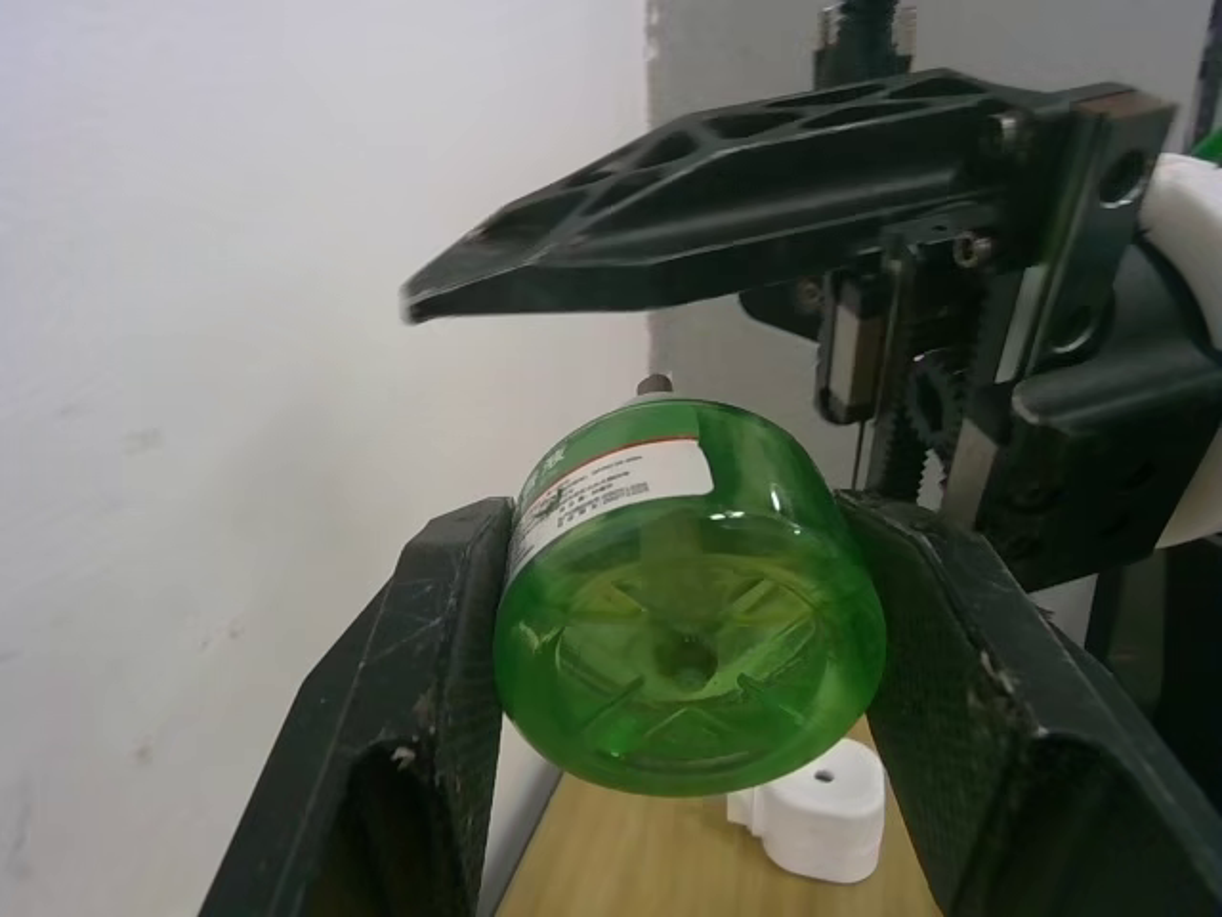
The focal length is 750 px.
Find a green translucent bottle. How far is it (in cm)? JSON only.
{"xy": [690, 625], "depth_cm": 7.8}
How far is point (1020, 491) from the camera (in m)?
0.10
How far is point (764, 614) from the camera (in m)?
0.08
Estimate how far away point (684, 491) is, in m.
0.07
